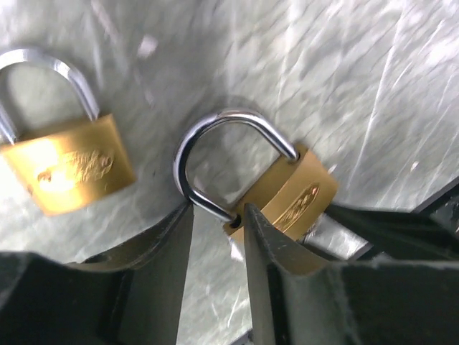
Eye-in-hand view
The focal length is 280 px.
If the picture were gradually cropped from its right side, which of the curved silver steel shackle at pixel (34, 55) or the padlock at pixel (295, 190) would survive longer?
The curved silver steel shackle
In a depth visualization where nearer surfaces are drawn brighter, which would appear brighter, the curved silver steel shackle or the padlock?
The curved silver steel shackle
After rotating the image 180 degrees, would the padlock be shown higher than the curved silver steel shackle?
Yes
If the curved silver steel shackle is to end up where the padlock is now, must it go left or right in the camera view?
Right
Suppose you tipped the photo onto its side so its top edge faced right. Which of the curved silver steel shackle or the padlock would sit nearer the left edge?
The padlock
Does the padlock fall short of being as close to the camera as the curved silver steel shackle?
Yes
